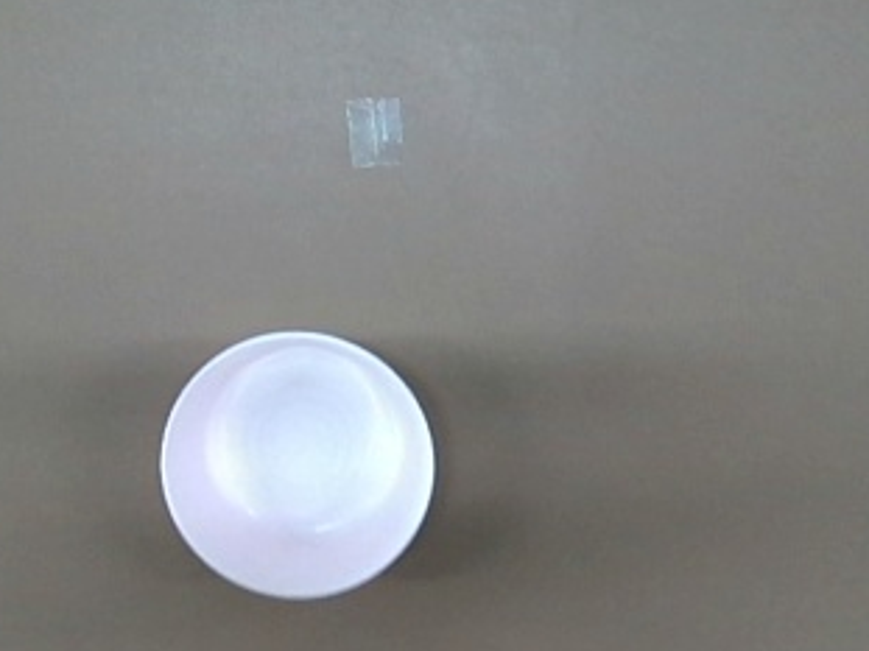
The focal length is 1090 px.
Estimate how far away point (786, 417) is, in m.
0.513
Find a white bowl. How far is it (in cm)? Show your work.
Pixel: (294, 440)
Edge pixels: (160, 466), (431, 466)
Size in the image = 431 - 160 = 271 px
True size ≈ 11.9 cm
Distance = focal length · true size / size in the image = 1090 · 11.9 / 271 = 47.9 cm
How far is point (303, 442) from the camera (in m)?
0.515
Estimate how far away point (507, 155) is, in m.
0.496
